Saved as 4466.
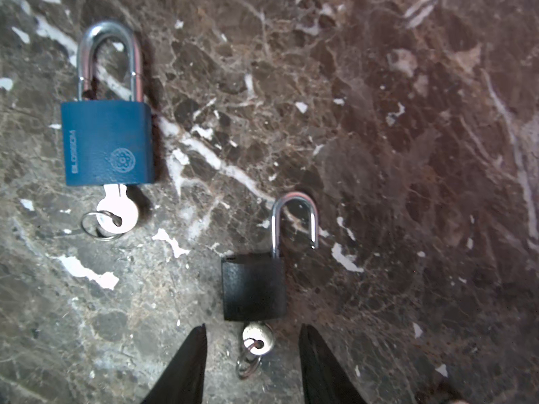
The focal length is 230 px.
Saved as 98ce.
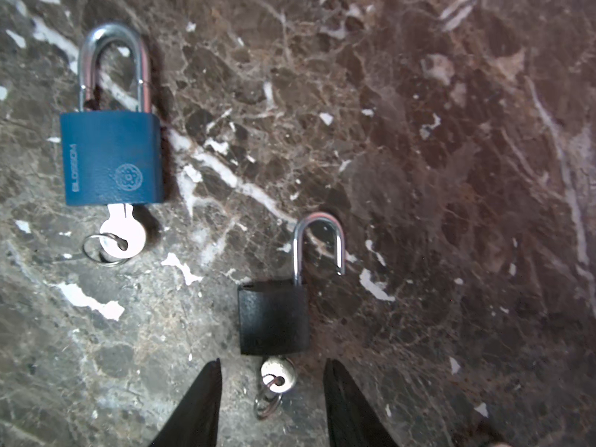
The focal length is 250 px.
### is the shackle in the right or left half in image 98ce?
Left.

